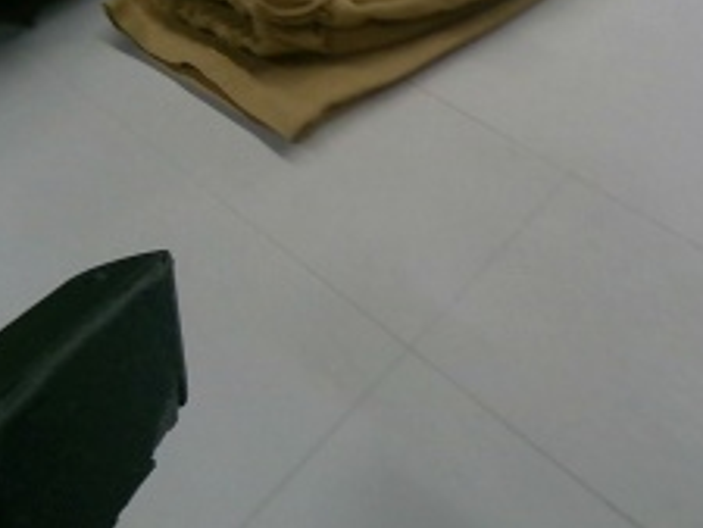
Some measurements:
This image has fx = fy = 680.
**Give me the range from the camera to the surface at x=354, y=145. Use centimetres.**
Estimated at 27.4 cm.

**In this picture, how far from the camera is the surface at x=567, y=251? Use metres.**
The depth is 0.233 m.

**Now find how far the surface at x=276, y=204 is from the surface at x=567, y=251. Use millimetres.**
Looks like 110 mm.

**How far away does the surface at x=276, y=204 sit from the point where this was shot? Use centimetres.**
About 26.5 cm from the camera.

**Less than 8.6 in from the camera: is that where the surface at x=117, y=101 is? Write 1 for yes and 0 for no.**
0

